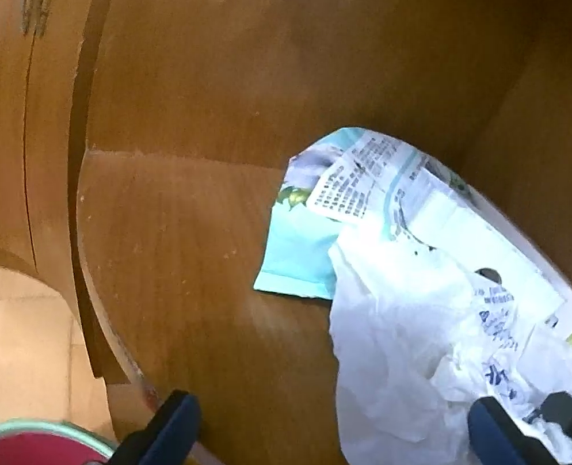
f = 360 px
1. How much distance separates the camera from pixel [415, 159]?
Pixel [415, 159] sits about 24.9 cm away.
2. Is distance camera to pixel [292, 297] smaller than 13 cm?
no
3. 10 cm: is pixel [96, 197] farther than that from the camera?
yes
